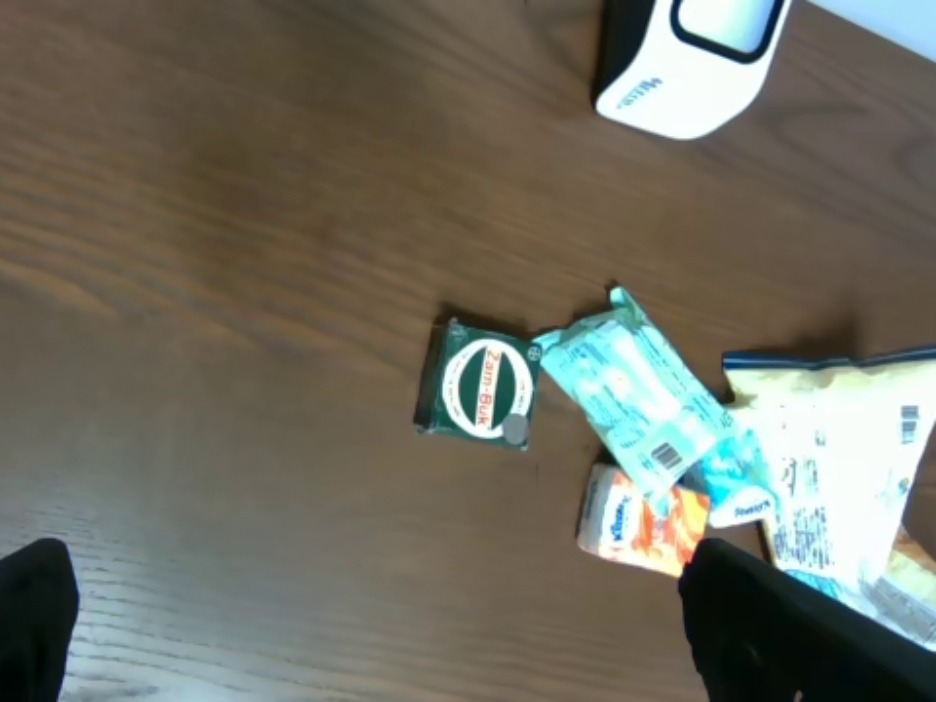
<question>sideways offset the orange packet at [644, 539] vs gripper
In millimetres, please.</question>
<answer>164 millimetres right</answer>
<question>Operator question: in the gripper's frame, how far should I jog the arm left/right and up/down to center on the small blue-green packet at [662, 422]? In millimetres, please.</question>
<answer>171 millimetres right, 129 millimetres down</answer>
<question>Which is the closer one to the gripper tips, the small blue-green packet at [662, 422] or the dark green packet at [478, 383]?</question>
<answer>The dark green packet</answer>
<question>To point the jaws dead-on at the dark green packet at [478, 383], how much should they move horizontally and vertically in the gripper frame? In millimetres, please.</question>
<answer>59 millimetres right, 101 millimetres down</answer>
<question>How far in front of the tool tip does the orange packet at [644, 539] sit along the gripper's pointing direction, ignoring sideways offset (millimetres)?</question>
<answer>222 millimetres</answer>
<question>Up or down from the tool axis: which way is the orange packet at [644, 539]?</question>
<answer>Down</answer>
